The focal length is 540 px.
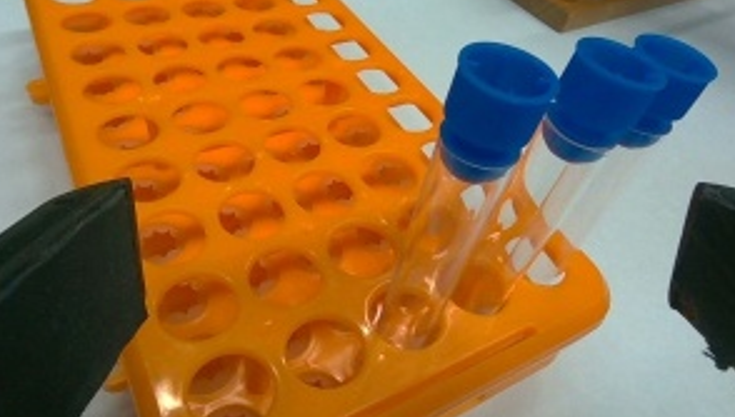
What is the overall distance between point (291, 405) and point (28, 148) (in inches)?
6.75

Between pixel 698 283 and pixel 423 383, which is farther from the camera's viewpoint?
pixel 423 383

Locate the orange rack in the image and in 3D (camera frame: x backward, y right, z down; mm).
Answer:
[238,206], at (-155, -37, -1)

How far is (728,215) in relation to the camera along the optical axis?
76 mm

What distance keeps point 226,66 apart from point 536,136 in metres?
0.131

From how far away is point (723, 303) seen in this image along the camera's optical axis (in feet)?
0.254

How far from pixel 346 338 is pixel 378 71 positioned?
115mm

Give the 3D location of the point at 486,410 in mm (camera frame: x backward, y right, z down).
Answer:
(-175, 37, 64)

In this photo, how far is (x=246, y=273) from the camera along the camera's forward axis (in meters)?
0.137

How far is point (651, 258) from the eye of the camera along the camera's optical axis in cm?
23.2

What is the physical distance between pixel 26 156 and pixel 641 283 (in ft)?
0.829

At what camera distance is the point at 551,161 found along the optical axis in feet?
0.353

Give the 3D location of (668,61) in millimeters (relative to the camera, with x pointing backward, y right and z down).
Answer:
(-105, 58, -29)

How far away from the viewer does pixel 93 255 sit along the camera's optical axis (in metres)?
0.073

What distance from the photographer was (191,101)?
7.04 inches

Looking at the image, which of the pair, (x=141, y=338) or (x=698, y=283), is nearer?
(x=698, y=283)

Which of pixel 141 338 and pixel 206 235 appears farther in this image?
pixel 206 235

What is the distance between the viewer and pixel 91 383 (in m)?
0.074
